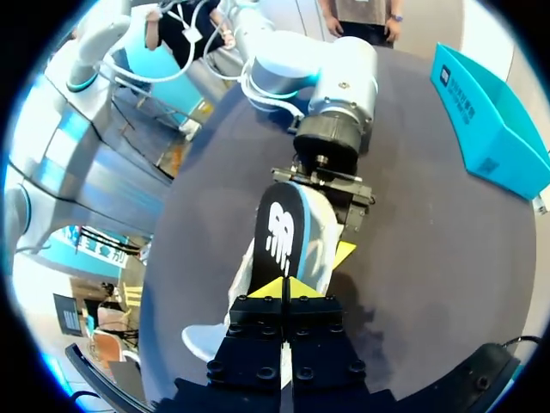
Relative to the camera, the spot at (422, 269) is deeper than the insole near (279, 227) by 1.9 inches.
In this image, the depth of the spot at (257, 126) is roughly 14.4 inches.
The range offset of the spot at (401, 129) beyond the spot at (353, 251) is 1.6 inches.
Of the spot at (397, 108) and the spot at (323, 137), the camera is farther from the spot at (397, 108).
The depth of the spot at (421, 316) is 6.8 inches.
